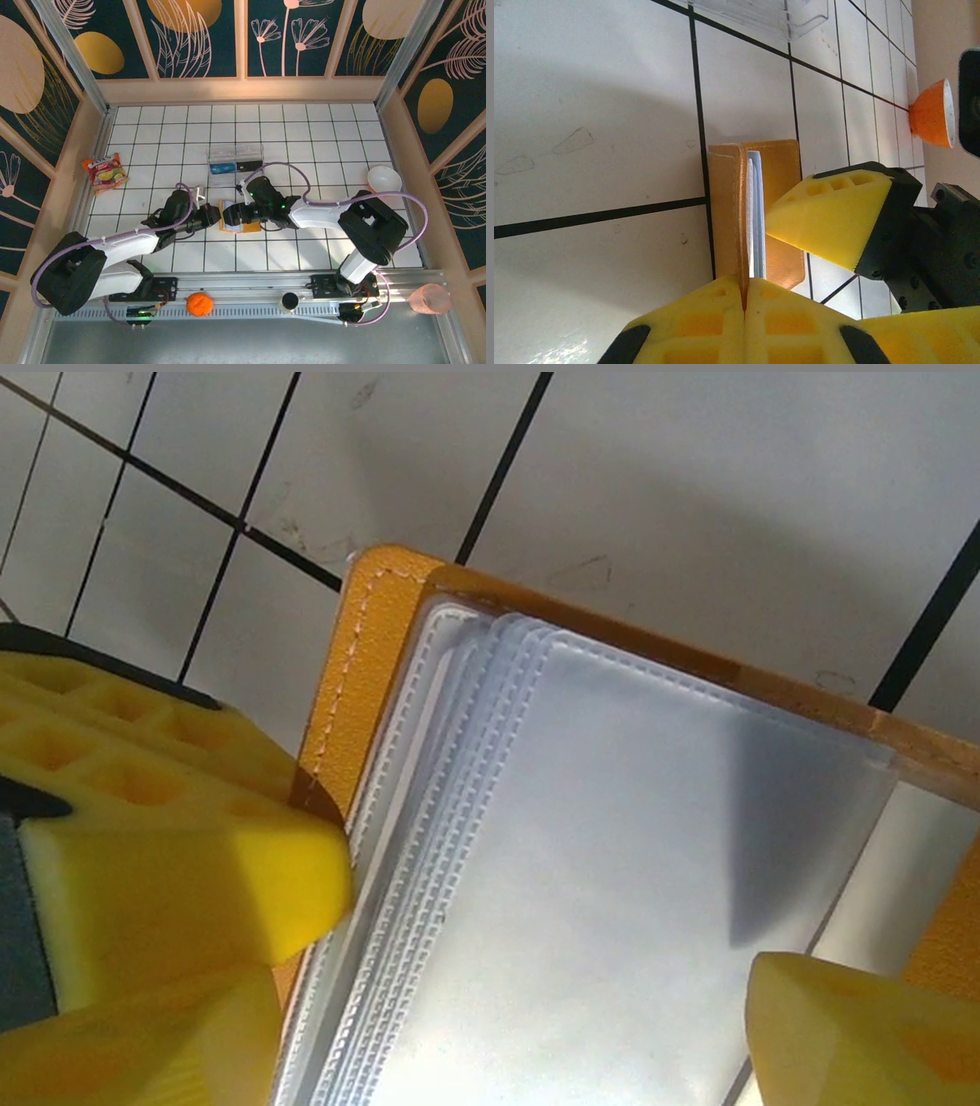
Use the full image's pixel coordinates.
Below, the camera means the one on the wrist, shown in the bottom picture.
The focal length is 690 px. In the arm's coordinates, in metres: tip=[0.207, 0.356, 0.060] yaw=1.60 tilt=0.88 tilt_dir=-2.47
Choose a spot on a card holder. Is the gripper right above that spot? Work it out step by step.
Card holder: at (393, 605)
Spot straight below the gripper: (550, 984)
Error right in the image ≈ -0.006 m
Error up in the image ≈ 0.052 m
Image right, in the arm's axes = (cos(yaw), sin(yaw)) = (cos(1.60), sin(1.60)) = (-0.029, 1.000)
Image up, in the arm's axes = (-sin(yaw), cos(yaw)) = (-1.000, -0.029)
Move = error right * image right + error up * image up = -0.006 * (-0.029, 1.000) + 0.052 * (-1.000, -0.029) = (-0.052, -0.008) m
New position = tip + move = (0.207, 0.356) + (-0.052, -0.008) = (0.155, 0.348) m
Distance to move = sqrt((-0.052)^2 + (-0.008)^2) = 0.053 m
Lined up (within 0.02 m)? 0.053 >= 0.02, so no
